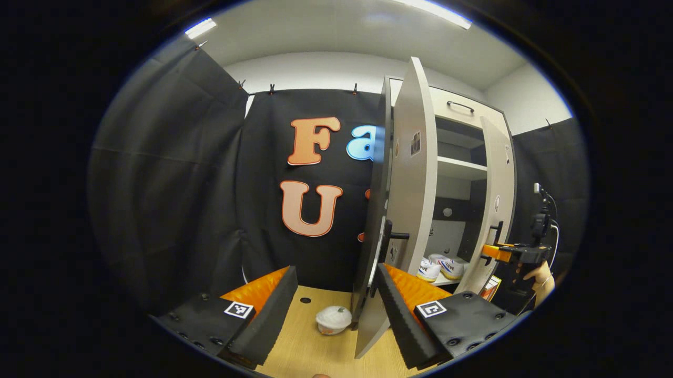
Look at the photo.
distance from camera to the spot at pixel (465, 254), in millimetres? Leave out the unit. 586
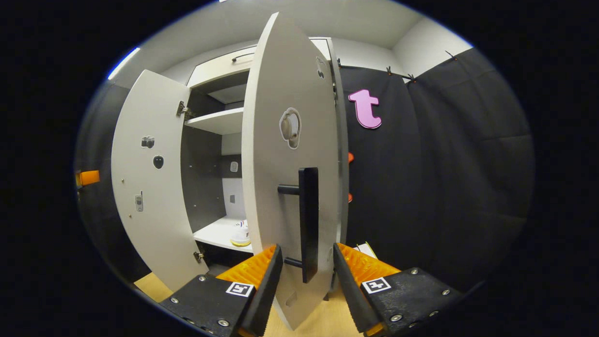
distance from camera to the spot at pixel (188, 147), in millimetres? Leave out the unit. 441
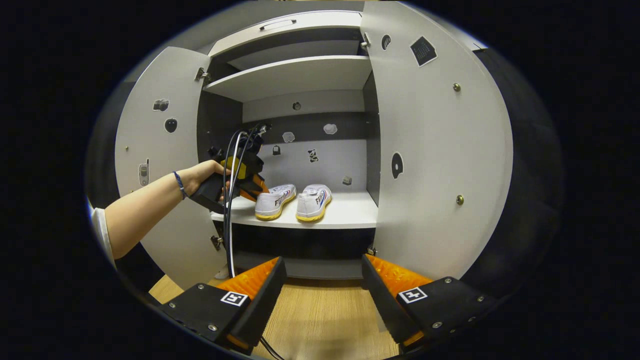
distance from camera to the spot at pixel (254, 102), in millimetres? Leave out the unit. 543
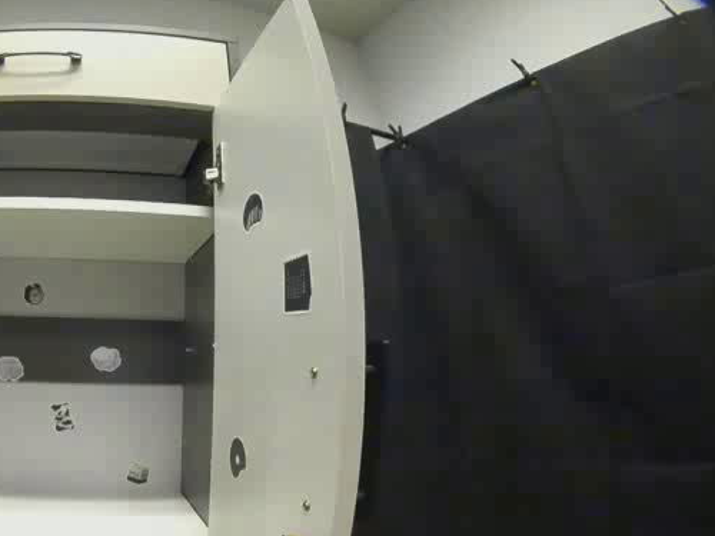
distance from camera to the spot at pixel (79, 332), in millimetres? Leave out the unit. 573
